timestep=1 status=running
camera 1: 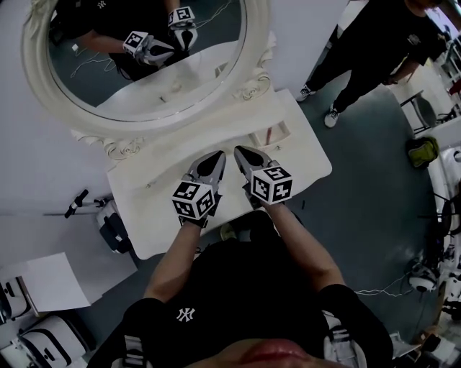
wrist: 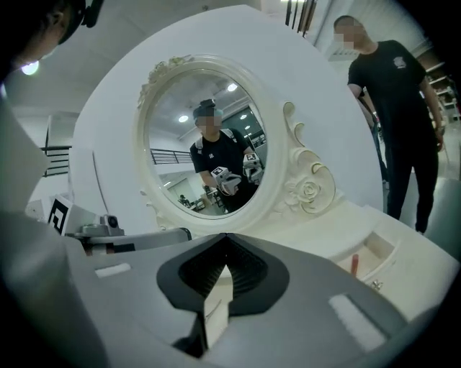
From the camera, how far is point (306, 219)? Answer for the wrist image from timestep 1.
approx. 266 millimeters
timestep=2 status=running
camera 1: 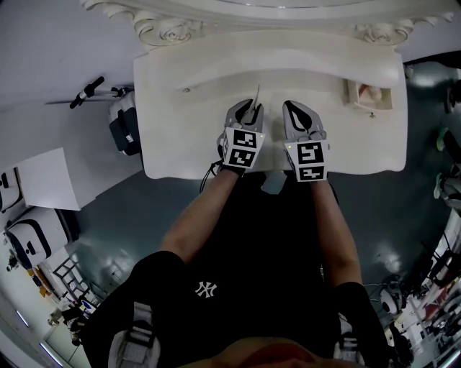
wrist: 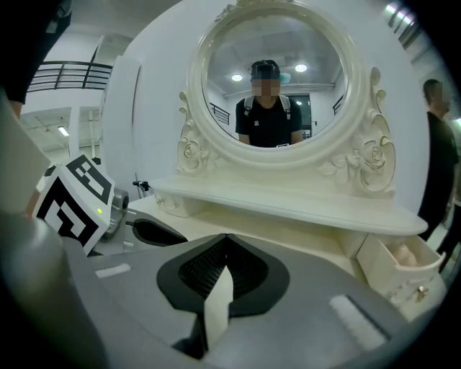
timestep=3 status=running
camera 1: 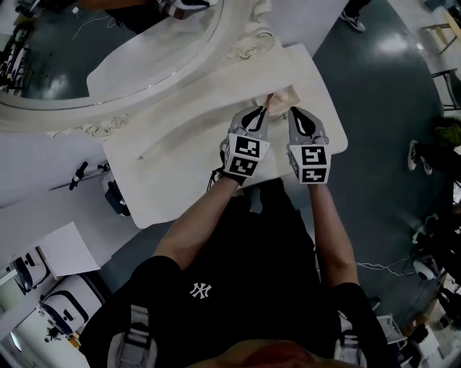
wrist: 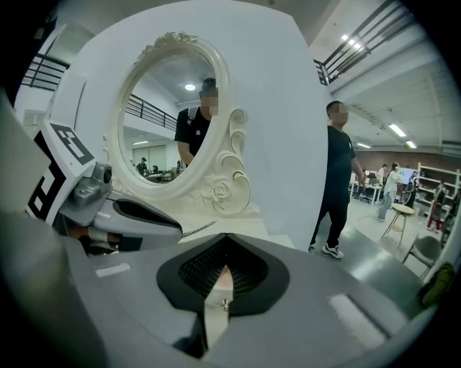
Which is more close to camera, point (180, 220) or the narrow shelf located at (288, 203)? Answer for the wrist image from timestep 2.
the narrow shelf located at (288, 203)
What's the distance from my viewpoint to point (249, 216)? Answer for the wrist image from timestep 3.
approx. 324 millimeters
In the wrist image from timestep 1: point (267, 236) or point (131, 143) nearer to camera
point (267, 236)
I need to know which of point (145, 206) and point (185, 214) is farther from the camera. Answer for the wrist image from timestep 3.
point (185, 214)
